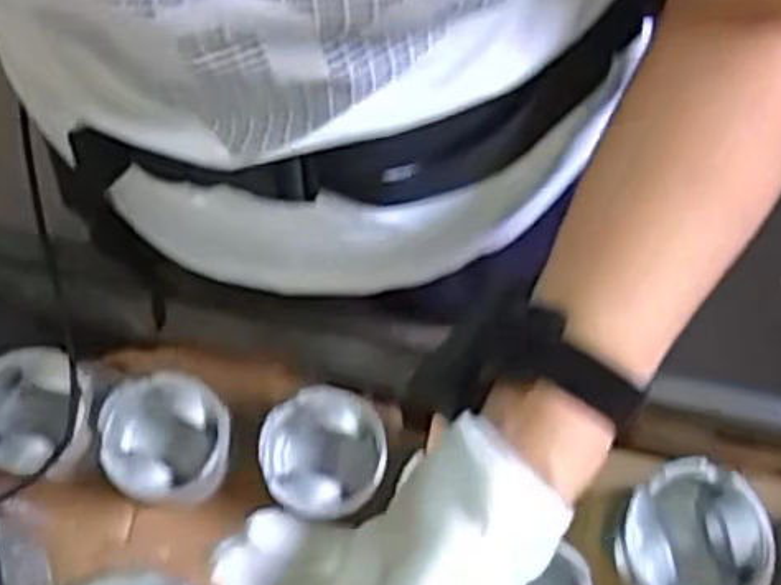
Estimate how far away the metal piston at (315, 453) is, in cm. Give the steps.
Edge pixels: (322, 385), (322, 520)
Physical size ≈ 10.4 cm
Size in the image = 520 − 385 = 135 px
Focal length ≈ 940 px
Depth = focal length × physical size / size in the image = 940 × 10.4 / 135 = 72.4 cm
